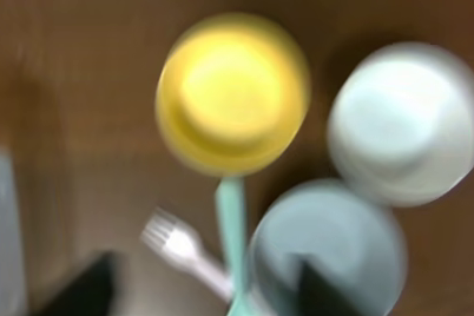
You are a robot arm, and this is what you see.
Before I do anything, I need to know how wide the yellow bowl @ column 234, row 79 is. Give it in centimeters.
roughly 12.0 centimeters
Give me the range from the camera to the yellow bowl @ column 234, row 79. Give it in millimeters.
roughly 355 millimeters
